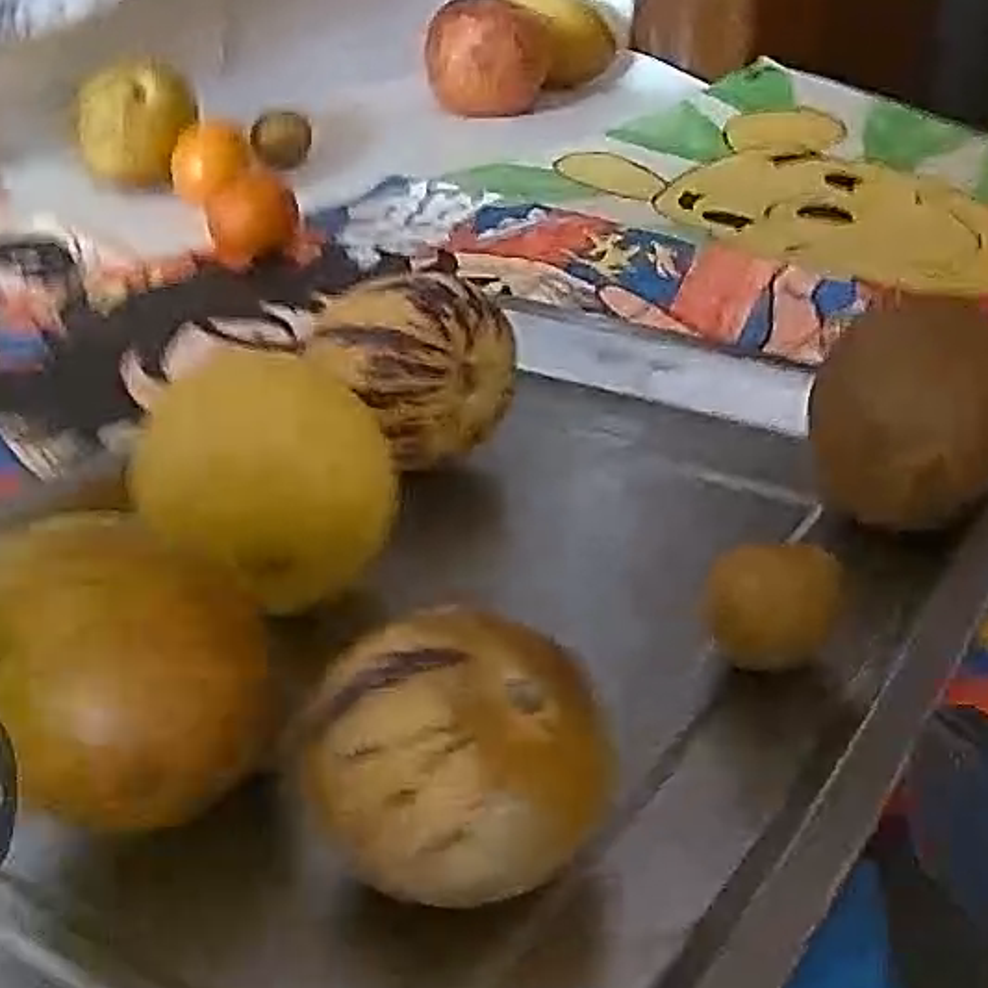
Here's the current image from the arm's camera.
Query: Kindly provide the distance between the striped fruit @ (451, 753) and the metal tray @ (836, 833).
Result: Approx. 66 mm
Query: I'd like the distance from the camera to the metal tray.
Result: Approx. 212 mm
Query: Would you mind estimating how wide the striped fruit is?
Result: Approx. 49 mm
